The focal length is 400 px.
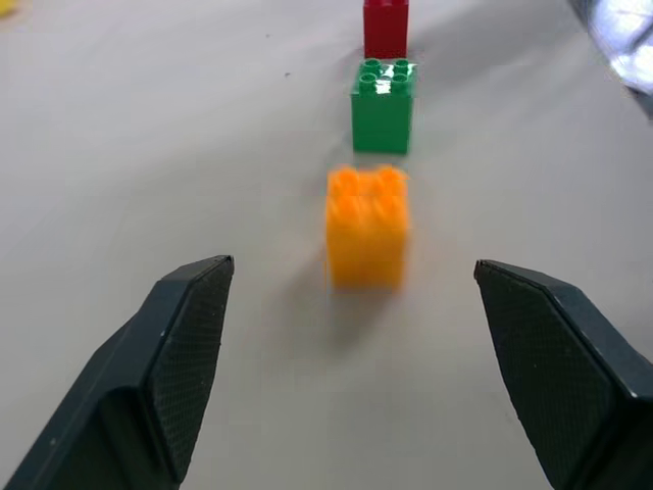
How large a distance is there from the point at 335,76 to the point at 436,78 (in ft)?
0.243

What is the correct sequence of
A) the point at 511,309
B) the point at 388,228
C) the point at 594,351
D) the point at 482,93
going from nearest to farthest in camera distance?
1. the point at 594,351
2. the point at 511,309
3. the point at 388,228
4. the point at 482,93

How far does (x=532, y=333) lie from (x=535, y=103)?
0.723 ft

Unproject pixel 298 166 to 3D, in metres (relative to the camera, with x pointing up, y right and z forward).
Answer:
(0.047, -0.017, 0.239)

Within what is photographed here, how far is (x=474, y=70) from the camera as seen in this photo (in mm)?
280

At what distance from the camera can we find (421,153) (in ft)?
0.753

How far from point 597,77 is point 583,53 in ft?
0.107

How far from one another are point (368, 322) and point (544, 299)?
9.4 centimetres

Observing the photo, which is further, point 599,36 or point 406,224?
point 599,36

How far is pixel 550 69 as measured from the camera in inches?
10.62

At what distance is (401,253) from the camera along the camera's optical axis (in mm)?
159

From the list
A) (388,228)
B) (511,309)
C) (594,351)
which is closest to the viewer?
(594,351)

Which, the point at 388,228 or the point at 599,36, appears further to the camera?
the point at 599,36

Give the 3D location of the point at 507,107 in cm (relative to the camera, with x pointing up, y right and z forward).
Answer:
(8.6, 11.2, 24.8)

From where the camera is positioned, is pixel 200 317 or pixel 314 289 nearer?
pixel 200 317

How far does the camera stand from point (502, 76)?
27.1 centimetres

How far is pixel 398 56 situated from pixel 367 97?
117mm

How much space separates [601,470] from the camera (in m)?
0.062

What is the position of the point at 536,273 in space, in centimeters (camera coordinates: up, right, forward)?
(-0.6, 4.5, 8.5)

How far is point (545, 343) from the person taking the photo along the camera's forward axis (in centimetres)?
7.2

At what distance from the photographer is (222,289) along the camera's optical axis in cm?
9.4

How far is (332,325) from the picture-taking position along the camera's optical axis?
0.163 meters

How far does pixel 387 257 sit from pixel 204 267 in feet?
0.297
